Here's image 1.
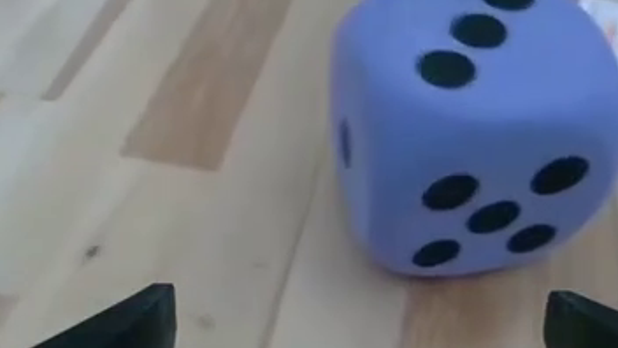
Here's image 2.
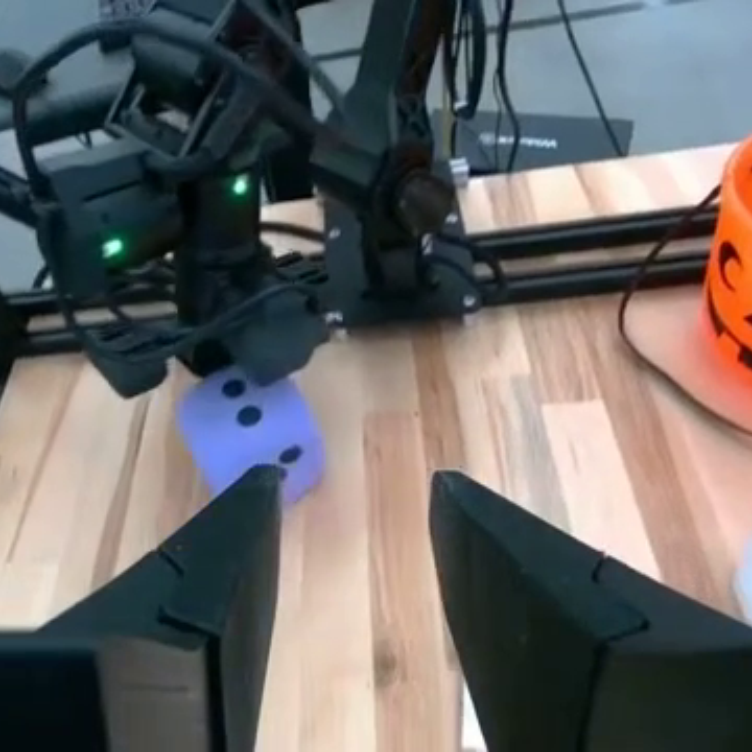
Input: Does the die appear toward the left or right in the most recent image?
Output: left
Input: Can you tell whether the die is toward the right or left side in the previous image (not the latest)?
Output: right
